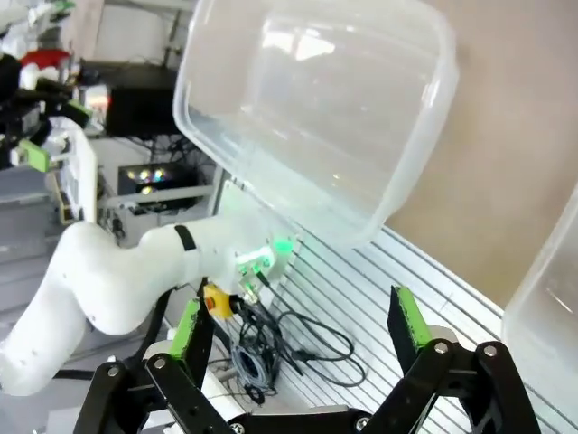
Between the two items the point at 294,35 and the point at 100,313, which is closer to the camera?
the point at 294,35

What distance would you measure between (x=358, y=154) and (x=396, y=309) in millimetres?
255

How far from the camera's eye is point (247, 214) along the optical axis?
687 millimetres

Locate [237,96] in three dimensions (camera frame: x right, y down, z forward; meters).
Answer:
(-0.081, -0.195, 0.476)

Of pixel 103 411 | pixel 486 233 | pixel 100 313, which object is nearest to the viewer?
pixel 103 411

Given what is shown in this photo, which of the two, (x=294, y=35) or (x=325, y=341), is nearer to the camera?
(x=294, y=35)

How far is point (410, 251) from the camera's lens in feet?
1.60

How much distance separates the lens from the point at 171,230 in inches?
22.30

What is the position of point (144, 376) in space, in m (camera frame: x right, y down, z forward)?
(-0.048, 0.051, 0.094)

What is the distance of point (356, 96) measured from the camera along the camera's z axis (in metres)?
0.34

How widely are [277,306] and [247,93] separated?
1.472 feet

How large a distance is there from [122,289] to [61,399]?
2811 millimetres

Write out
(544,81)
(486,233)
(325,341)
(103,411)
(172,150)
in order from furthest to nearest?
(172,150) → (325,341) → (486,233) → (544,81) → (103,411)

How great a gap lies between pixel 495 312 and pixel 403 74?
0.35 meters

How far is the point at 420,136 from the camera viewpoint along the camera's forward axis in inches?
8.10

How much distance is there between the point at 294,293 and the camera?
26.35 inches

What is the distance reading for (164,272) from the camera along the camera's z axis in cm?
52.1

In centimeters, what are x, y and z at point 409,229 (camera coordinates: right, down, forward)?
(12.5, 0.6, 32.6)

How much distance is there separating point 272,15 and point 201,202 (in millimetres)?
1947

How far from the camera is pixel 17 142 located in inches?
10.06

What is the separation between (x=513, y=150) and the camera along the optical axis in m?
0.24

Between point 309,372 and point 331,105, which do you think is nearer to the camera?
point 331,105

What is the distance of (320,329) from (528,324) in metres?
0.44
